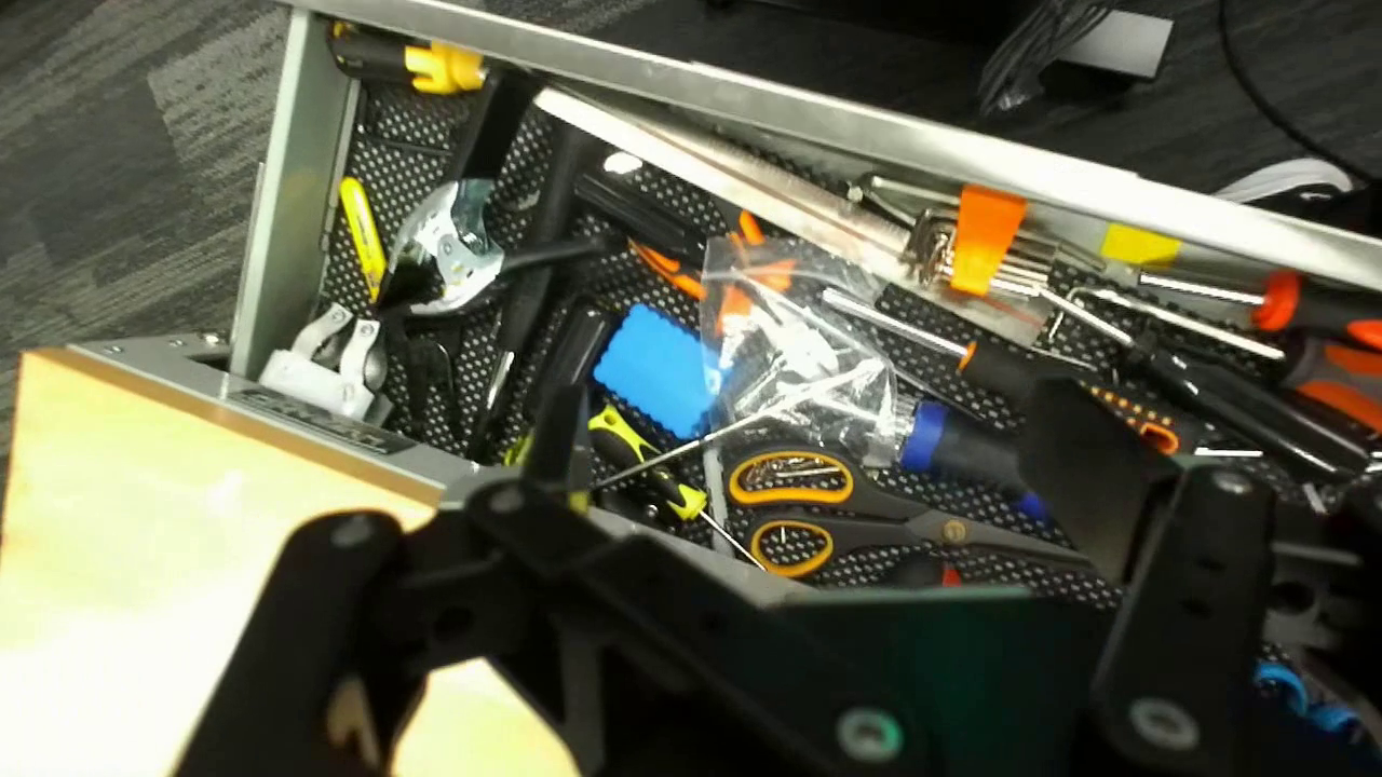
[request] To move the drawer at pixel x=287, y=206 toward the frame edge it is already nearest, should the wrist yaw left or right?
[reply] Right
[request] Sweeping your gaze up the frame from its lower edge, which would you notice first, the blue block at pixel x=658, y=368 or the silver clamp?
[reply] The blue block
[request] Because of the silver clamp, which side of the frame is the risky lane, left or right?
[reply] Left
